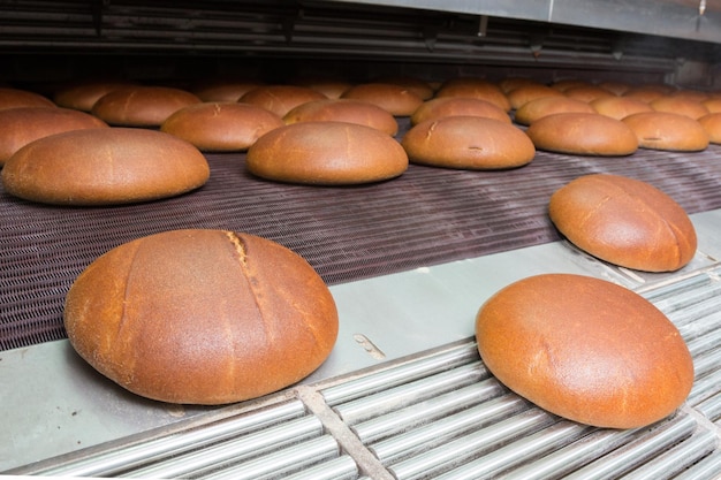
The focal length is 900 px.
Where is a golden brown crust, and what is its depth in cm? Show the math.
Position in the image: (200, 315)
Edge pixels: (65, 313), (336, 320)
Size in pixels = sqrt((336 - 65)^2 + (320 - 313)^2) = 271 px
Actual size ≈ 22.0 cm
Distance = focal length * actual size / size in pixels = 900 * 22.0 / 271 = 73.1 cm
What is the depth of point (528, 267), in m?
1.01
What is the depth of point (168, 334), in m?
0.71
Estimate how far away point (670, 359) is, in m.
0.77
